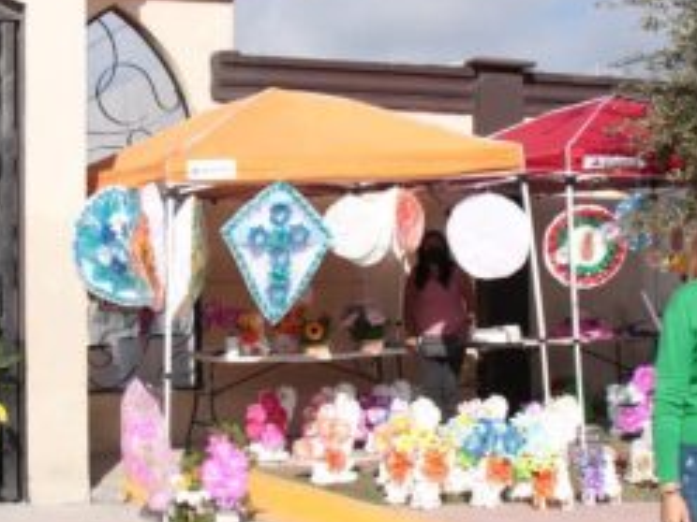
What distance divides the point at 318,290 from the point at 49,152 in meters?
3.64

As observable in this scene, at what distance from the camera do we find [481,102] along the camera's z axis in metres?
14.3

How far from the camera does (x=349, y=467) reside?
10518 millimetres

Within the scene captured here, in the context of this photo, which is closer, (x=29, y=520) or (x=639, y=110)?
(x=29, y=520)

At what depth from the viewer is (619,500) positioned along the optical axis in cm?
976

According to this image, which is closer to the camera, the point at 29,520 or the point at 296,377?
the point at 29,520

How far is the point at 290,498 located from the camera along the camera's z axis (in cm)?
967

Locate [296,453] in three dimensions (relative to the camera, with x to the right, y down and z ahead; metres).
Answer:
(-0.40, 1.45, 11.44)

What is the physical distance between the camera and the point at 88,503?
10.6 metres

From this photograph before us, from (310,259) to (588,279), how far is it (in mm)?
2431

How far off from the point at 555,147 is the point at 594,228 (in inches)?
28.2

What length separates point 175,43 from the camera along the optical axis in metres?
12.7

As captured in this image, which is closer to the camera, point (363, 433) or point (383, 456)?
point (383, 456)

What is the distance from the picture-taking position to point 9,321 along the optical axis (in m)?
10.7

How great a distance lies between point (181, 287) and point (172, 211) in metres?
0.55

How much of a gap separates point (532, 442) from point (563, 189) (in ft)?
14.0

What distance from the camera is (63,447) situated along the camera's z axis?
10.6 m

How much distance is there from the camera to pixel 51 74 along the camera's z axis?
34.7 ft

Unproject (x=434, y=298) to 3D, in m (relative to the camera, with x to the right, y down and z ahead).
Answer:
(0.67, 0.30, 11.97)

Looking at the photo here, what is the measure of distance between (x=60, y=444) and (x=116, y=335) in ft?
9.02

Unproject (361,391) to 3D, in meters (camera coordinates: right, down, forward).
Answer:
(0.10, 1.13, 13.10)
